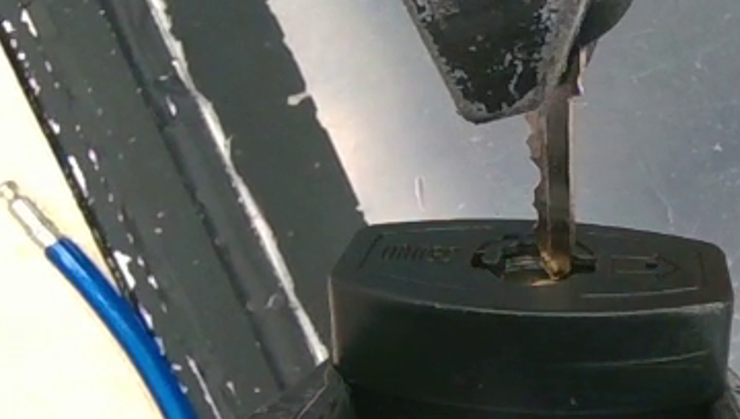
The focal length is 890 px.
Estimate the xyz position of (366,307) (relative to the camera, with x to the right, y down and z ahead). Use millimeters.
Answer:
(0, 13, 121)

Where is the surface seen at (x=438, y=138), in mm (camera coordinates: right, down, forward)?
(38, -37, 469)

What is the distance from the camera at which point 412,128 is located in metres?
0.467

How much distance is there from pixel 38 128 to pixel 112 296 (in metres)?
0.080

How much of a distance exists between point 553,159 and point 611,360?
28 mm

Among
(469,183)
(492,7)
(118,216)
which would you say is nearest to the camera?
(492,7)

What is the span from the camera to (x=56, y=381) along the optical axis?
0.413 m

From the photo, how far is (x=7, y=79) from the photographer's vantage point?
0.428 meters

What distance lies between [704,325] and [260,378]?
33.9cm

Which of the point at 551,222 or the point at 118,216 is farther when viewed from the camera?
the point at 118,216

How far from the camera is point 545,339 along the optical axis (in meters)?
0.113

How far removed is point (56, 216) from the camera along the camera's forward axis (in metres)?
0.423

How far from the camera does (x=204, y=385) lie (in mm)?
425

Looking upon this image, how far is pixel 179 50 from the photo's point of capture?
0.442 metres

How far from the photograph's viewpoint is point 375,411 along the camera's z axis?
128 mm

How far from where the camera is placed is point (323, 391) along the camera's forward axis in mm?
126

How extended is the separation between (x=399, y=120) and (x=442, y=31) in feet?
1.165

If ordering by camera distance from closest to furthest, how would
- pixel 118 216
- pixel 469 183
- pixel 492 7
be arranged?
pixel 492 7 → pixel 118 216 → pixel 469 183

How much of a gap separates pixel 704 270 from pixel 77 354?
1.136 feet

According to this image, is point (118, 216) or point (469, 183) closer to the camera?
point (118, 216)

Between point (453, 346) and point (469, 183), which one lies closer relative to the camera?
point (453, 346)

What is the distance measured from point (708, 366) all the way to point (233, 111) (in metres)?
0.353

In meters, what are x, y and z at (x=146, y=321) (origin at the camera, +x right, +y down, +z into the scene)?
(-0.095, 0.050, 0.423)
